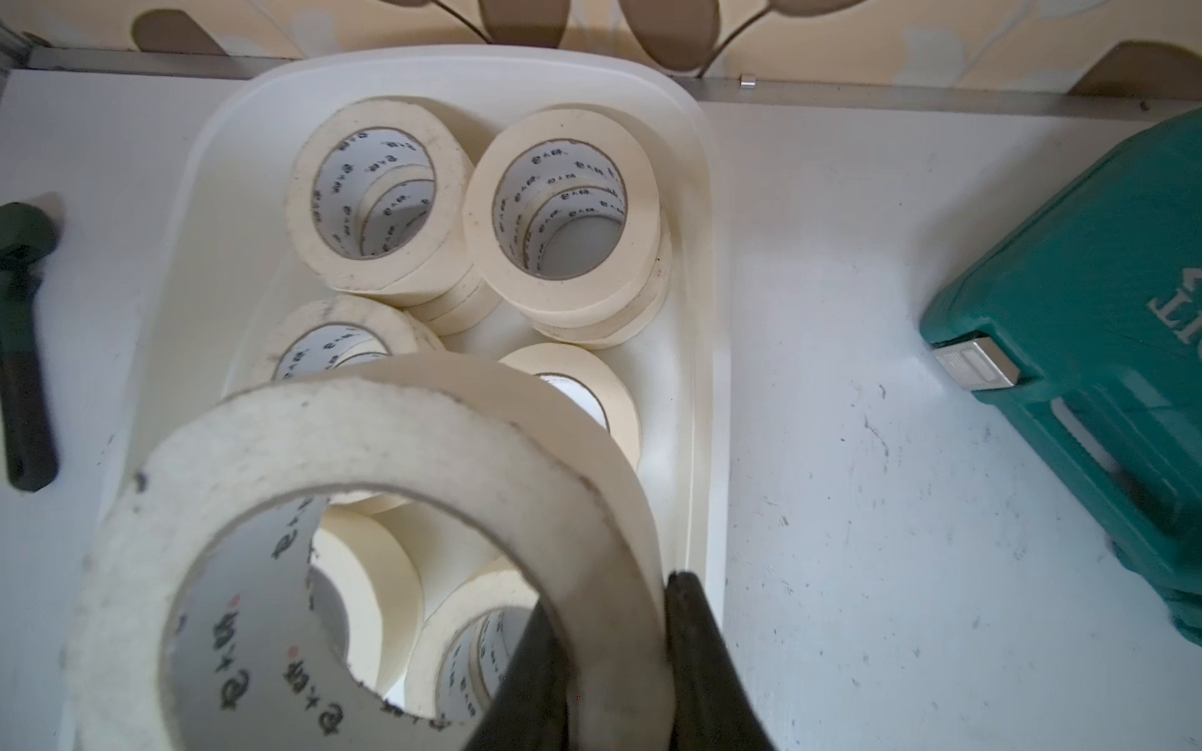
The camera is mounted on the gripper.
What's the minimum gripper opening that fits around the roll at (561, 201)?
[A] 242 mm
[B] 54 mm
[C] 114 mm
C
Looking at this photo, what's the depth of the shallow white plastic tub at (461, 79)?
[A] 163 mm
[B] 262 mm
B
